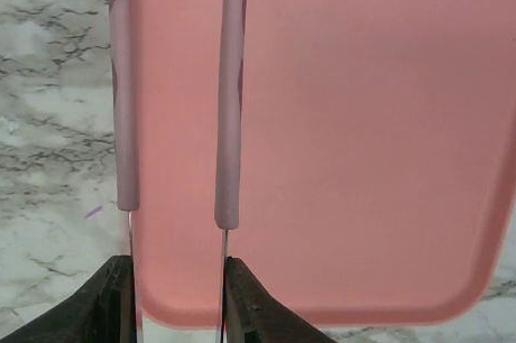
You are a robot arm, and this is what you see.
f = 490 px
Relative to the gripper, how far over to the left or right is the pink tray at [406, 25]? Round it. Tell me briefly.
That's 0.11 meters to the right.
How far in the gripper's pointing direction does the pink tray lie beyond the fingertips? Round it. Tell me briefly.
0.15 meters more.
